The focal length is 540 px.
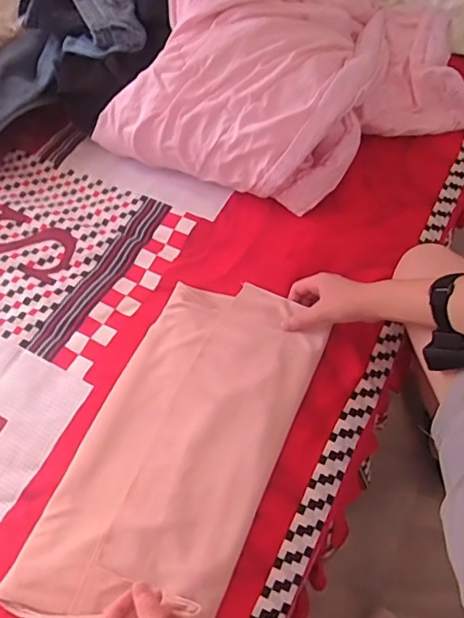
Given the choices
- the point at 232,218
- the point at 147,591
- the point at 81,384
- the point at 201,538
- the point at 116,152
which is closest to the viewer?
the point at 147,591

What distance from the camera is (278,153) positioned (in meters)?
0.742

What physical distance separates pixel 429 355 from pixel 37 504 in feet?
1.548

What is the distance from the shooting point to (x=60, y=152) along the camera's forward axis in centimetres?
94.2

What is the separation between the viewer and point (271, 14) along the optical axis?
76.6cm

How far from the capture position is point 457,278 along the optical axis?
558 millimetres

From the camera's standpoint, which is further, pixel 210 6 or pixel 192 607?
pixel 210 6

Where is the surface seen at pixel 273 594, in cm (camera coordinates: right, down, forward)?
(4.6, 31.4, 59.7)

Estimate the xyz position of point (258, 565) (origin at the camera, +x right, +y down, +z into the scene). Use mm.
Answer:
(30, 285, 604)

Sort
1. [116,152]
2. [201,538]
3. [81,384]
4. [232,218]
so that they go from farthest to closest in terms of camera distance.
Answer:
[116,152], [232,218], [81,384], [201,538]

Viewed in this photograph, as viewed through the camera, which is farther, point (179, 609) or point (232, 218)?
point (232, 218)

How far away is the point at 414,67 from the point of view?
2.878 feet

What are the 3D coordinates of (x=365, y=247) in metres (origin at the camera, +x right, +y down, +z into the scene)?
(0.198, -0.092, 0.790)

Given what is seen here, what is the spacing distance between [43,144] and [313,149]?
19.17 inches

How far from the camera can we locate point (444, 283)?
0.570 metres

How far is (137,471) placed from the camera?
0.627 metres

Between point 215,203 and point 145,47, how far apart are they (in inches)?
10.37

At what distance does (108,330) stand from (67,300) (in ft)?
0.274

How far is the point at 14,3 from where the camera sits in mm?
978

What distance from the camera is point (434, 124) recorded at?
0.875 m

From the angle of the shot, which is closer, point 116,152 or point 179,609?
point 179,609

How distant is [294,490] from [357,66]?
0.610 m

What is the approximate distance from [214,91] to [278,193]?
0.556ft
